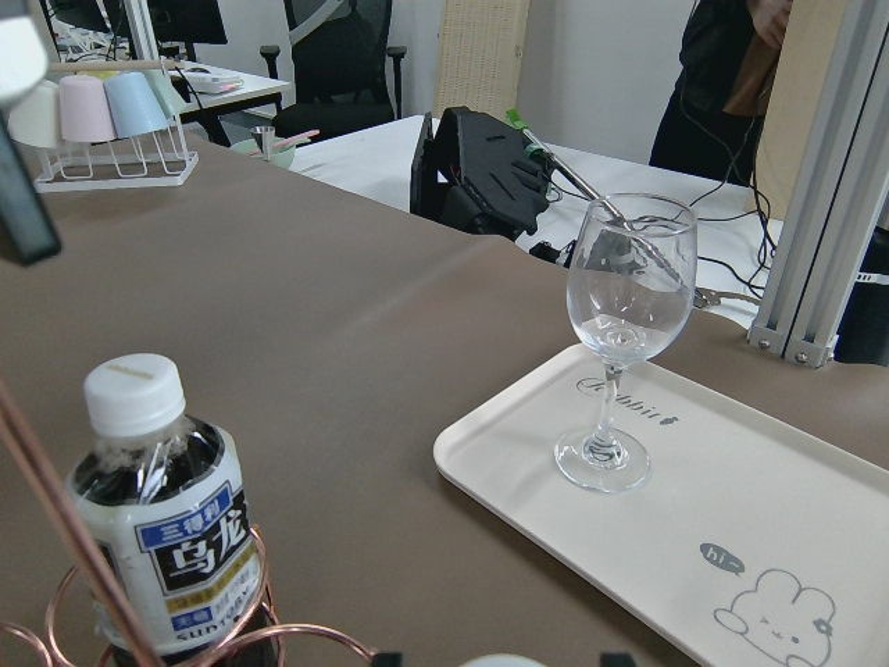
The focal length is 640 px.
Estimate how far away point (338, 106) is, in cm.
306.7
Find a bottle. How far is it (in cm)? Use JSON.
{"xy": [159, 493], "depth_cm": 22.4}
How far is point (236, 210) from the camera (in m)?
0.915
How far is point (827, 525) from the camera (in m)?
0.426
